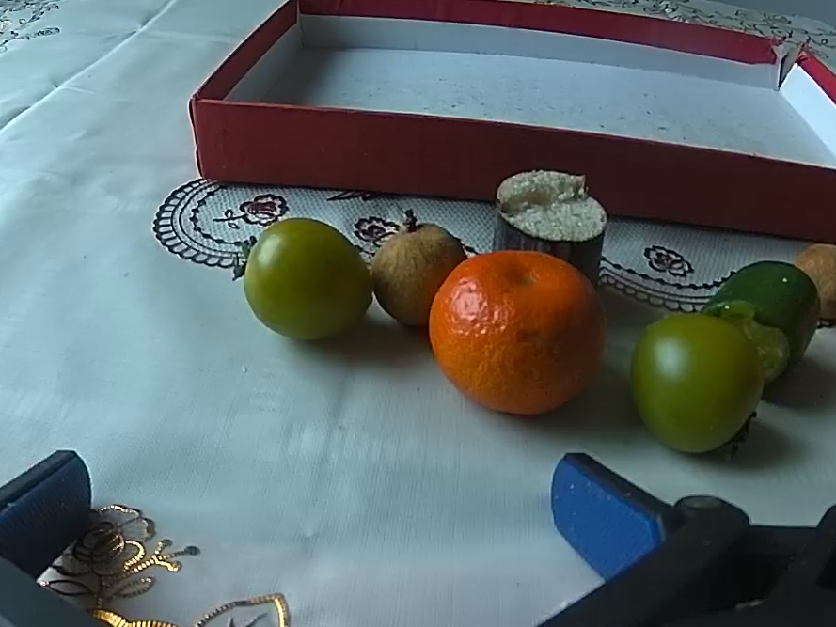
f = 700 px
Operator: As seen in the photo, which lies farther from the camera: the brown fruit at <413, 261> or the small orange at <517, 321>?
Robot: The brown fruit
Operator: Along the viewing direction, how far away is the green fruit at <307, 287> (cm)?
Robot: 18.4 cm
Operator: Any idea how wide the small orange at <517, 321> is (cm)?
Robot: 4.4 cm
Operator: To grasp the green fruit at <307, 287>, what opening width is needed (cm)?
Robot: 3.5 cm
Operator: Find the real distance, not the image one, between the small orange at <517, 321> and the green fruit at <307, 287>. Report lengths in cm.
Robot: 5.5 cm
